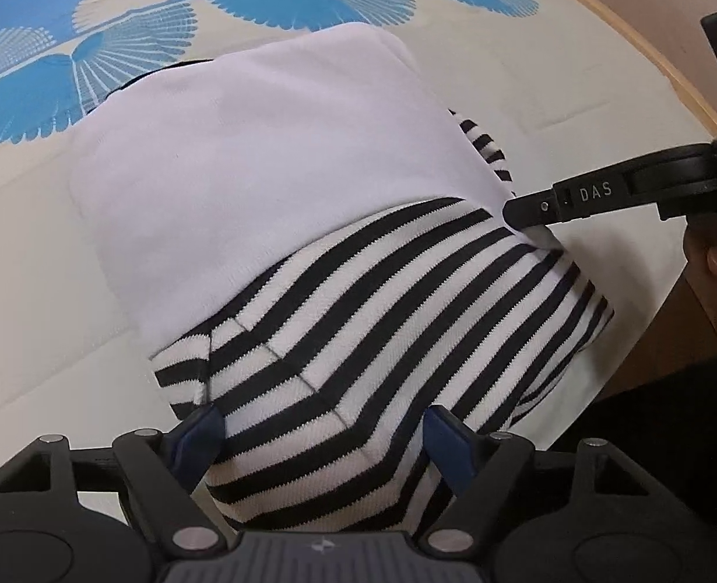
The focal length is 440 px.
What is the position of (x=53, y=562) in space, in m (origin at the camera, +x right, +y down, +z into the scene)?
(-0.044, 0.040, 0.042)

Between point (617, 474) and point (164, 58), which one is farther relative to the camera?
point (164, 58)

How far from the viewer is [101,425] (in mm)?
179

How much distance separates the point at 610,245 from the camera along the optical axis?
1.091ft

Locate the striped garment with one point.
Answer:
(380, 340)

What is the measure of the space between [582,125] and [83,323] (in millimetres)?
494

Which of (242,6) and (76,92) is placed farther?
(242,6)

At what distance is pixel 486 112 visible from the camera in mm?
374

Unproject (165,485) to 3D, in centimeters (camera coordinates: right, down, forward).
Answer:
(-3.6, 3.7, 7.0)

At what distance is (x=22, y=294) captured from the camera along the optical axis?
0.19 metres

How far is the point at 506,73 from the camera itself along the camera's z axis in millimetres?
421

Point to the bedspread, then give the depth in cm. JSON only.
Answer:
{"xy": [316, 2], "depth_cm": 41.9}

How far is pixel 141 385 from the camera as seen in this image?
19.3cm

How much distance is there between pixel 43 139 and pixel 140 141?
168 millimetres

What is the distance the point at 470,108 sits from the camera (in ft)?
1.22

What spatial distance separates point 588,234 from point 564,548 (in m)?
0.33

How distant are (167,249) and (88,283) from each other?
8.8 centimetres

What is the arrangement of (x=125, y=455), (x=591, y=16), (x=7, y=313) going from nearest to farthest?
(x=125, y=455), (x=7, y=313), (x=591, y=16)

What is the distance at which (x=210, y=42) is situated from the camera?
35.0 centimetres
